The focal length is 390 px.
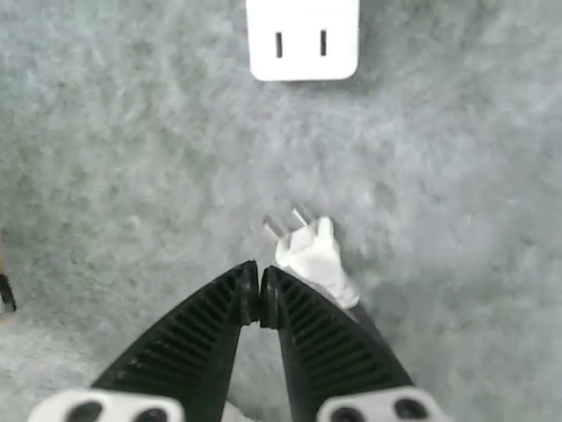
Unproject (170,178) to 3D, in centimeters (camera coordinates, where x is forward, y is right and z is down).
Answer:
(15.7, -4.7, -1.3)

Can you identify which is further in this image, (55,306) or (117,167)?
(55,306)

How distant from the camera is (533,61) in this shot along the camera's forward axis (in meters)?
0.12

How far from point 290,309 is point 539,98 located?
104mm

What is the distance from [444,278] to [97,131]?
15.0 centimetres

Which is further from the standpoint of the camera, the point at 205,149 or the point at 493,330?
the point at 493,330

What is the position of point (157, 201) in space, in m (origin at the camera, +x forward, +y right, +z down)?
(0.163, -0.054, -0.004)

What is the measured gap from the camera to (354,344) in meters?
0.09

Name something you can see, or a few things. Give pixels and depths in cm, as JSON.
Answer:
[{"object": "outlet strip", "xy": [305, 40], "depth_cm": 10.7}, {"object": "white two-prong plug", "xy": [308, 250], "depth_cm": 15.5}]

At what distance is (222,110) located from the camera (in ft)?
0.47

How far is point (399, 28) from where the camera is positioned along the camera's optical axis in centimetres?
12.3

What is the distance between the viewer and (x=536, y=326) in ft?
0.56

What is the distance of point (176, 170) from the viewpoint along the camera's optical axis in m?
0.15

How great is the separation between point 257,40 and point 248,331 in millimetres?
133

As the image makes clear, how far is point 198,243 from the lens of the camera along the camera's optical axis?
17.0 centimetres

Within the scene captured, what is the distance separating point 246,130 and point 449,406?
0.558 feet

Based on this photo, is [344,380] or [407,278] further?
[407,278]

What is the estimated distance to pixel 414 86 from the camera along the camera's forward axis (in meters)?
0.13
